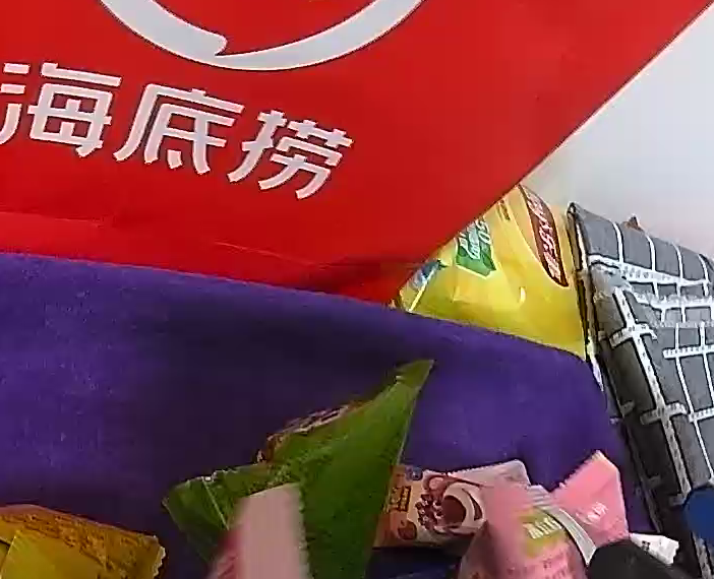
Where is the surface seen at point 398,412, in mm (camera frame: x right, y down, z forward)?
(11, 32, 163)

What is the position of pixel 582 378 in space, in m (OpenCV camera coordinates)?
(0.111, 0.038, 0.293)

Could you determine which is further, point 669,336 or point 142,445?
point 669,336

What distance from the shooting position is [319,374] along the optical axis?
233 mm

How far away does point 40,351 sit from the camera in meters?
0.179

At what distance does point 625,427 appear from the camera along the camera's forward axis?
1.005 ft

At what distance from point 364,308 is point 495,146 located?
79 millimetres

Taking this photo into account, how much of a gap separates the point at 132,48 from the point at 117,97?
1.5 cm

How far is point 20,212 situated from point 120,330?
2.04 inches

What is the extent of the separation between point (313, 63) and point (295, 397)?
0.123 m

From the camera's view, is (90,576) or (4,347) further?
(4,347)

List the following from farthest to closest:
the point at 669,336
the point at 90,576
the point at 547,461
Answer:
the point at 669,336 > the point at 547,461 > the point at 90,576

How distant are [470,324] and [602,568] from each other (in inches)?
5.55

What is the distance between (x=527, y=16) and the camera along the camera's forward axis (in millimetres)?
150

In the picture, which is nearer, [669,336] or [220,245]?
[220,245]

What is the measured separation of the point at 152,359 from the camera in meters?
0.198

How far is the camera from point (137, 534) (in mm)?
154

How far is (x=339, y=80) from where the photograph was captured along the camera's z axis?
15.7cm

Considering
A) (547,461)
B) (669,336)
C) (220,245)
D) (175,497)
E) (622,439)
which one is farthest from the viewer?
(669,336)

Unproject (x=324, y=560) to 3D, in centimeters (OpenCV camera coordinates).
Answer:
(-0.8, 7.2, 15.5)

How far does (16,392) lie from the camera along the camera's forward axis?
0.171 meters

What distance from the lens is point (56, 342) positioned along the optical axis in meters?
0.181

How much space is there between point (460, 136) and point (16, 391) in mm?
155
